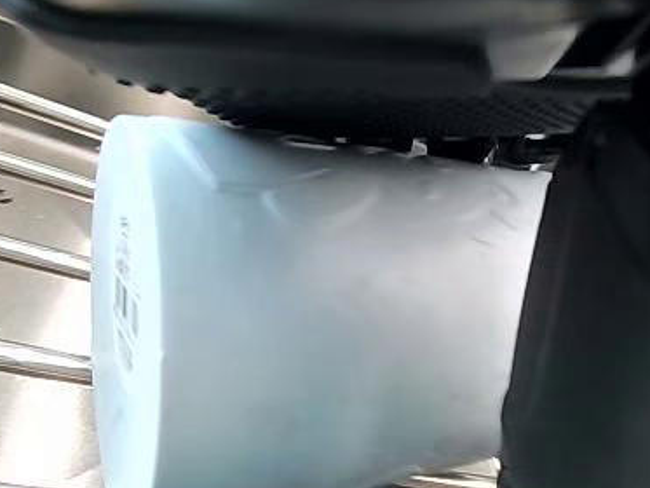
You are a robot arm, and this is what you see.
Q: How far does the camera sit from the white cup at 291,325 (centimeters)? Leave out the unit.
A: 7.5
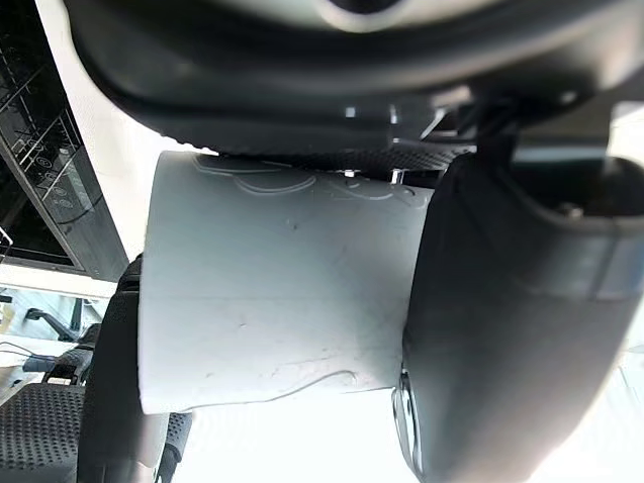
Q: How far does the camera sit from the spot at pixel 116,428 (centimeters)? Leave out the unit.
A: 7.3
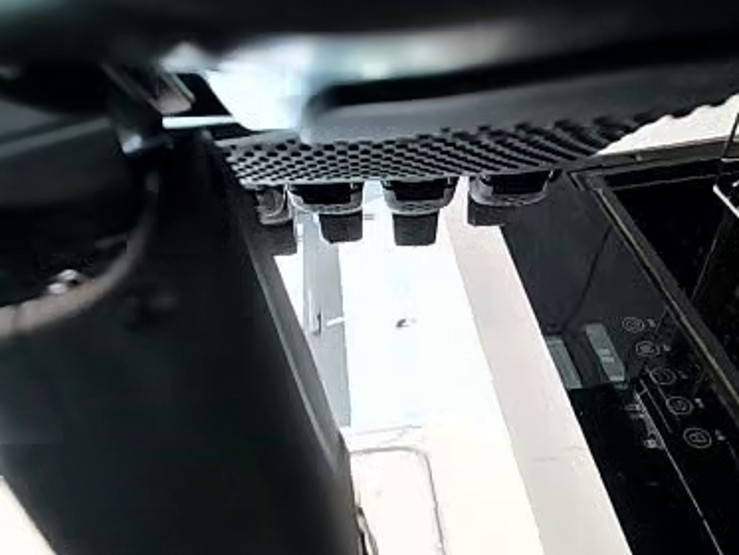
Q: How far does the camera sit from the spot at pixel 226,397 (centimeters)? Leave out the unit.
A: 5.7
